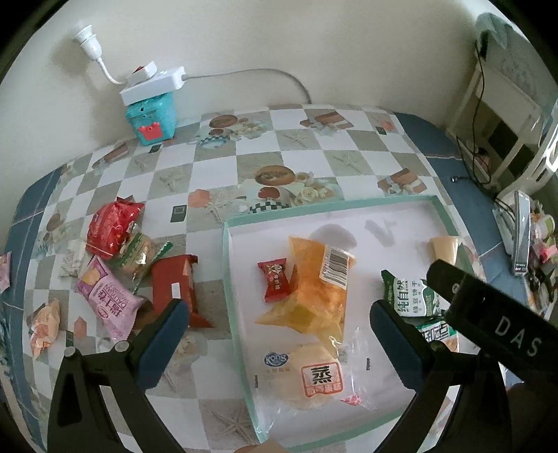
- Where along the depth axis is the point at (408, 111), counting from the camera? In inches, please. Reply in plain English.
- From the lens, the point at (408, 111) is about 16.1 in away.
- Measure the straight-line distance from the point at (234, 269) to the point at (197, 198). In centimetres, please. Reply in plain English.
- The actual distance between the point at (234, 269) and the point at (197, 198) is close to 11.0 cm.
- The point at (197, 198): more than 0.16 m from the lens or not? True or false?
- True.
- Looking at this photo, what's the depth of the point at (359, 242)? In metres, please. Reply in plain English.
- Relative to the camera, the point at (359, 242) sits at a depth of 0.232 m.
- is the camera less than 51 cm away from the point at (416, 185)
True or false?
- True.
